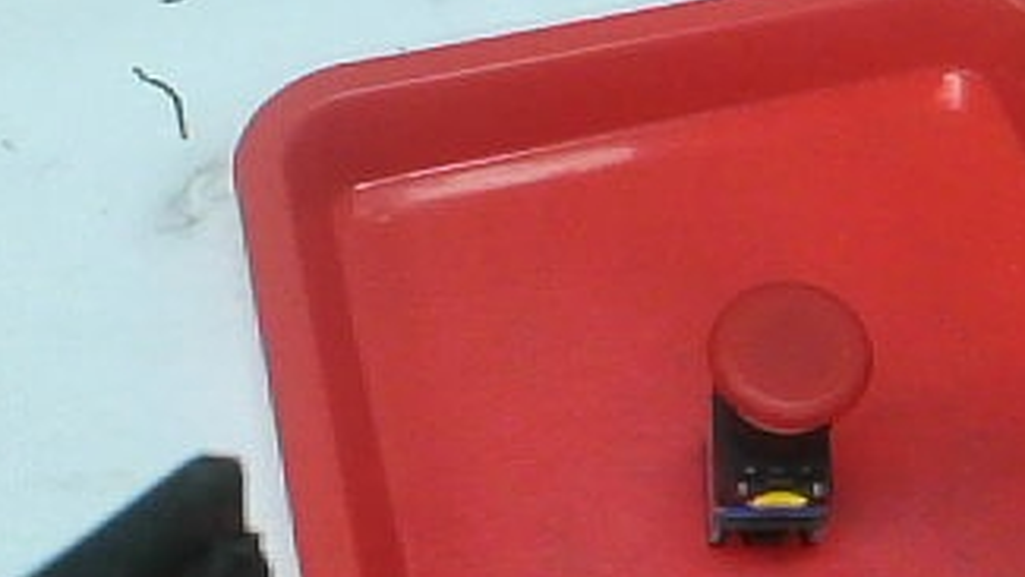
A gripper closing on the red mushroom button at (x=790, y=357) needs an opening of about 3.7cm.
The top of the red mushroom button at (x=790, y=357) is 7.5cm above the table.
